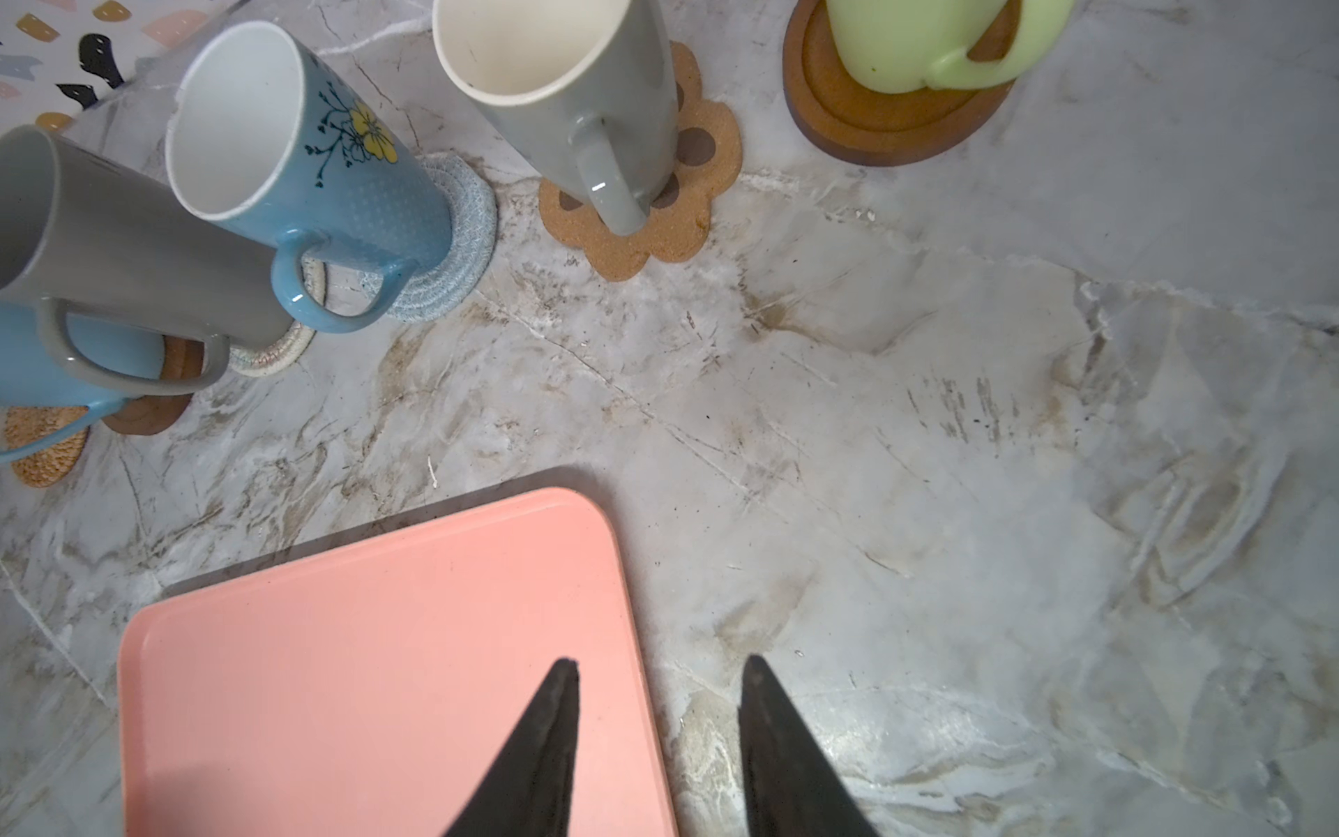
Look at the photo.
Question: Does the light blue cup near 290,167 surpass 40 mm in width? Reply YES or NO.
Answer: YES

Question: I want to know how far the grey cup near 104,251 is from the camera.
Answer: Somewhere near 23.0 cm.

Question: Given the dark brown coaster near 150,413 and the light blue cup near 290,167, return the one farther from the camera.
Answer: The dark brown coaster, I'd say.

